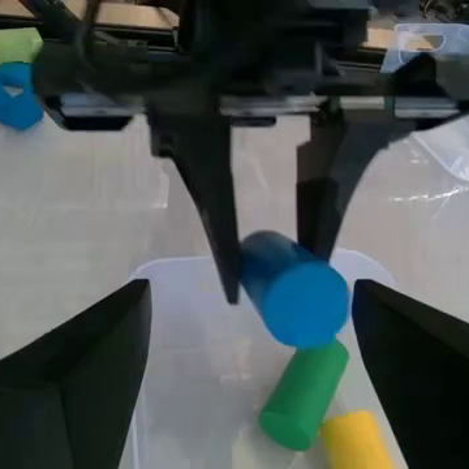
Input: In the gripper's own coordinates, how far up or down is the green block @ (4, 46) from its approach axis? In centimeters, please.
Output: up: 8.4 centimeters
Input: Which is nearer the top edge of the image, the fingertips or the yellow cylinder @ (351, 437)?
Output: the fingertips
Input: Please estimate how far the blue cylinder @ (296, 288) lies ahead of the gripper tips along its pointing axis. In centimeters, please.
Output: roughly 2.7 centimeters
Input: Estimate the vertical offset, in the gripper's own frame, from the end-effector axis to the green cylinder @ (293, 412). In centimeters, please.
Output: down: 10.6 centimeters
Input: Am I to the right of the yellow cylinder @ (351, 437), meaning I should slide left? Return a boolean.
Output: false
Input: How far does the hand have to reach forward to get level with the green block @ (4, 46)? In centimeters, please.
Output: roughly 35.2 centimeters
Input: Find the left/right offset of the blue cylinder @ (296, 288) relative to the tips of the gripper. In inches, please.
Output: right: 0.7 inches
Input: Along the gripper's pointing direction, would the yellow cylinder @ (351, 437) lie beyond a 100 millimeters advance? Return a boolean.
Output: false
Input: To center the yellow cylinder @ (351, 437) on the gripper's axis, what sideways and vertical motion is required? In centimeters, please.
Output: right: 6.1 centimeters, then down: 11.7 centimeters
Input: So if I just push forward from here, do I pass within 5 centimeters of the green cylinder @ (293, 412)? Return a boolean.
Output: false
